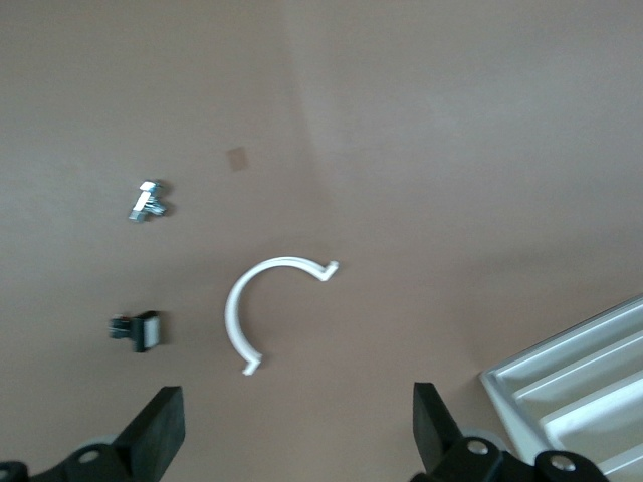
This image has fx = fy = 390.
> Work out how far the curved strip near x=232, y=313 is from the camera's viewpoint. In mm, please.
Its depth is about 537 millimeters.
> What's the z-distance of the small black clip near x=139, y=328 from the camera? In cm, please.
Roughly 51.8 centimeters.
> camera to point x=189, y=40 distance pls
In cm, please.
49.7 centimeters, roughly.
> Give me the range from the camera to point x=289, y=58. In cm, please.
The depth is 50.3 centimeters.
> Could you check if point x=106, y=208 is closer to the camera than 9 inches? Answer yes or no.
No.
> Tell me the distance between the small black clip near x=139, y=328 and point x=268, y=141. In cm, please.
Somewhere around 30.5 centimeters.
